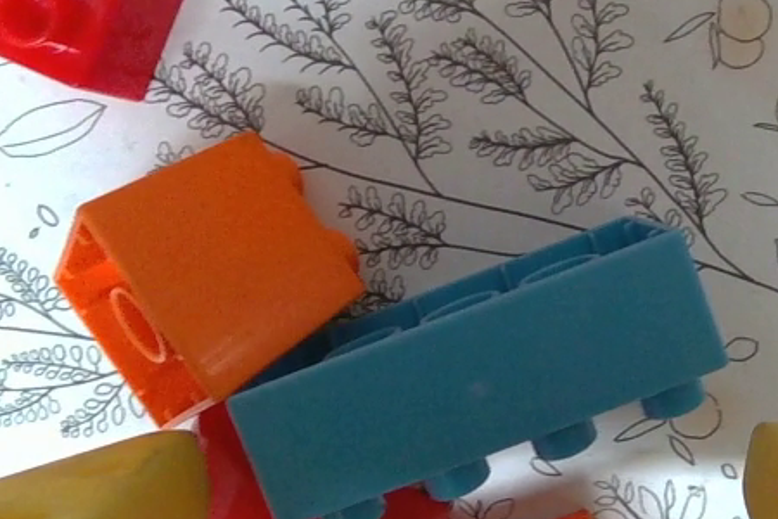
If the camera had to face the blue brick at [507, 357] squarely, which way would it rotate, right or left?
Answer: right
Should I tell a person facing the camera to turn to their left from the orange brick at [199, 270] to find the blue brick at [507, 357]?
Answer: yes
Does the orange brick at [199, 270] come before or after the image centre in a left-to-right scan?
Answer: before
